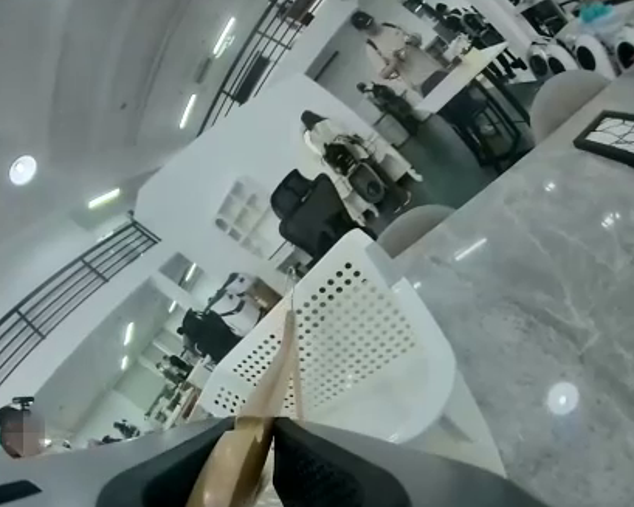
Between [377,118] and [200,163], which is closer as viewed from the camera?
[200,163]

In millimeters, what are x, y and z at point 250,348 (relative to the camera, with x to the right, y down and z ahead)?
(-106, 154, 350)

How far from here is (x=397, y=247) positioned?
650 mm

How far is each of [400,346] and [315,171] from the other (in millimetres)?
3409

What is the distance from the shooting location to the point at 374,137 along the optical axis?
10.114 feet

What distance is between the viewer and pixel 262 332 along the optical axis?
13.46 inches

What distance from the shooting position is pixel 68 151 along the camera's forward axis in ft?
11.122

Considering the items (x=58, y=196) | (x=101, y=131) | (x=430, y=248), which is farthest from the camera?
(x=101, y=131)

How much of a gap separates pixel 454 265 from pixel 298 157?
333.1 centimetres

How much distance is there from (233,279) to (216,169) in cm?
195.8

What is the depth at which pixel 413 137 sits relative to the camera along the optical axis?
4.917 m

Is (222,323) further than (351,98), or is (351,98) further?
(351,98)

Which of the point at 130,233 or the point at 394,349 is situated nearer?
the point at 394,349

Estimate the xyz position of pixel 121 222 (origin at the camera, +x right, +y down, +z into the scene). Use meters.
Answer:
(-4.692, -1.011, 4.596)

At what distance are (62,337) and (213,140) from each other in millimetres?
3966

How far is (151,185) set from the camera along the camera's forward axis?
3.919m

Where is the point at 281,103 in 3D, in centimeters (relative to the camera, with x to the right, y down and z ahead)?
(-40.4, -214.2, 315.9)

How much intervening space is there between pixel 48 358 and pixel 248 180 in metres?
4.202

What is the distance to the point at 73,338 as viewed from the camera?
218.3 cm

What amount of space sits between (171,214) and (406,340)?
4.892 metres

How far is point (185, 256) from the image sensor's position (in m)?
4.495

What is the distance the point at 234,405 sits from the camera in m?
0.335

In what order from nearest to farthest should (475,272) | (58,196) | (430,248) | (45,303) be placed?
(475,272)
(430,248)
(45,303)
(58,196)
